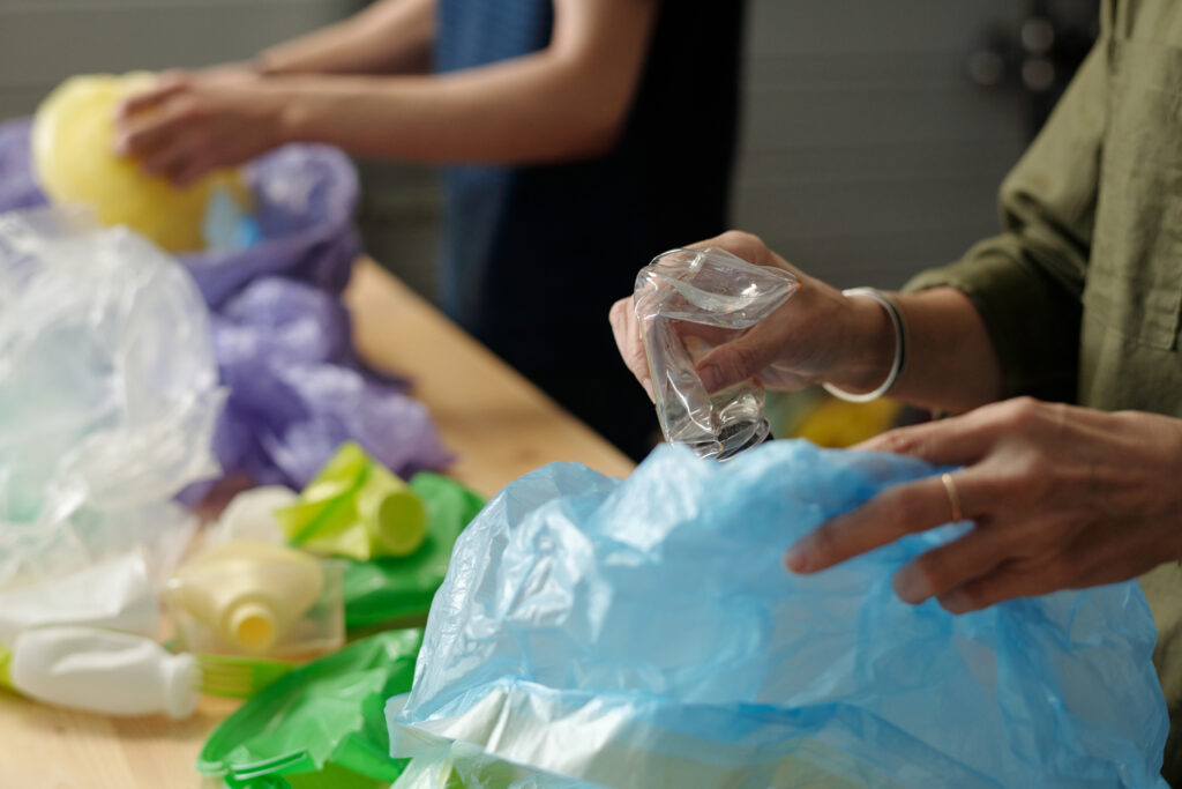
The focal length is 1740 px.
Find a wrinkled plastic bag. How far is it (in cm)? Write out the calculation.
Position in the image: (307, 391)
Edge pixels: (215, 317), (411, 474)
Size in the image = sqrt((411 - 215)**2 + (474 - 317)**2) = 251 px
Real size ~ 22.2 cm
Depth = focal length * real size / size in the image = 1740 * 22.2 / 251 = 153.9 cm
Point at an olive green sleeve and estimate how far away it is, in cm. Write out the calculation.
Position in the image: (1039, 245)
Edge pixels: (1007, 394), (1102, 36)
Size in the image = sqrt((1102 - 1007)**2 + (394 - 36)**2) = 370 px
Real size ~ 28.5 cm
Depth = focal length * real size / size in the image = 1740 * 28.5 / 370 = 134.0 cm
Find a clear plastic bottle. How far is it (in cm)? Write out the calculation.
Position in the image: (693, 330)
Edge pixels: (702, 250), (707, 455)
Size in the image = sqrt((707 - 702)**2 + (455 - 250)**2) = 205 px
Real size ~ 12.9 cm
Depth = focal length * real size / size in the image = 1740 * 12.9 / 205 = 109.5 cm
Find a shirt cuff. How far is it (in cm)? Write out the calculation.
Position in the image: (1019, 317)
Edge pixels: (967, 255), (1074, 400)
Size in the image = sqrt((1074 - 967)**2 + (400 - 255)**2) = 180 px
Real size ~ 13.8 cm
Depth = focal length * real size / size in the image = 1740 * 13.8 / 180 = 133.4 cm
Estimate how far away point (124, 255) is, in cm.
145.7
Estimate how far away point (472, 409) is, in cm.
170.3
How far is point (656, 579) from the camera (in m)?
0.95
